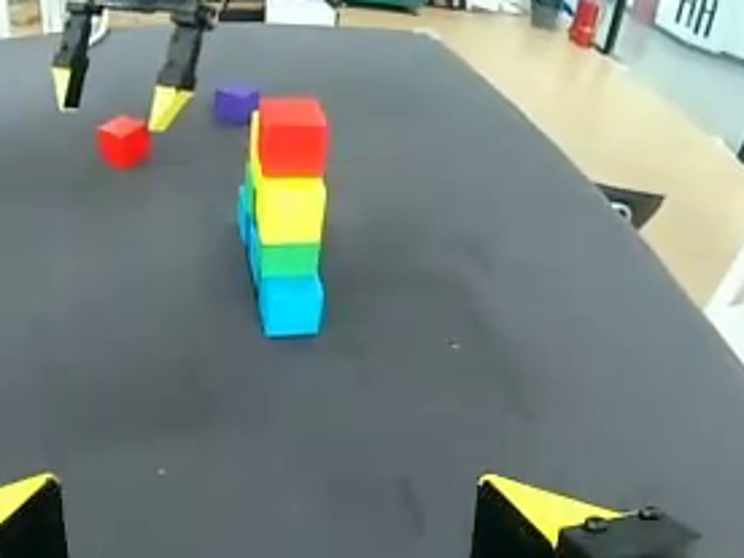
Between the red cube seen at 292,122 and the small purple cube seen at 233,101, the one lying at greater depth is the small purple cube.
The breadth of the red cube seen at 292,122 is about 1.2 inches.
